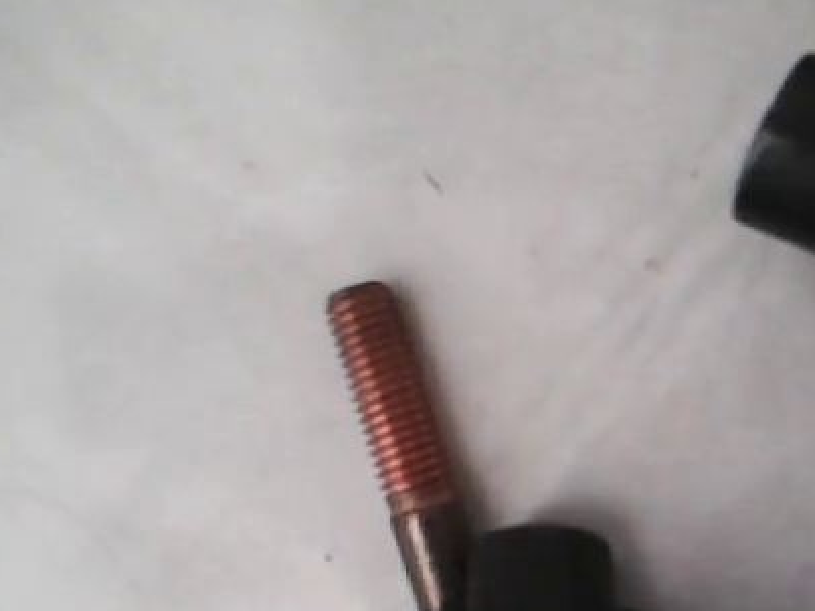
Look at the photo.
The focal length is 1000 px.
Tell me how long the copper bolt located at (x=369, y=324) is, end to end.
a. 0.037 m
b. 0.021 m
a.
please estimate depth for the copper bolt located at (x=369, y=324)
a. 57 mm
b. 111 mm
b.
